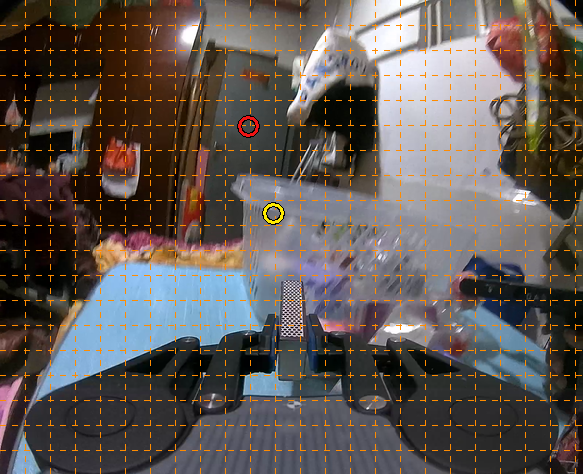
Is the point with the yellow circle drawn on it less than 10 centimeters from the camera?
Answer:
no
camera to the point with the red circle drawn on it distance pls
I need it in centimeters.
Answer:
approximately 237 centimeters
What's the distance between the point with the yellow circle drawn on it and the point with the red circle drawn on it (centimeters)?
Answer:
approximately 253 centimeters
